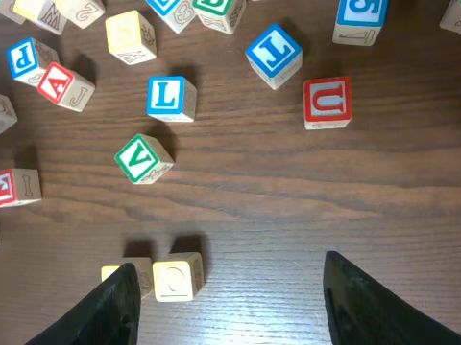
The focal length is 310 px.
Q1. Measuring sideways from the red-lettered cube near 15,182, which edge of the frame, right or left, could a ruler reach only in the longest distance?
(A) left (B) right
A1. B

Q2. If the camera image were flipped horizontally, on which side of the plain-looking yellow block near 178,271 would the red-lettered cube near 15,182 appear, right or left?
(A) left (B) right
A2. B

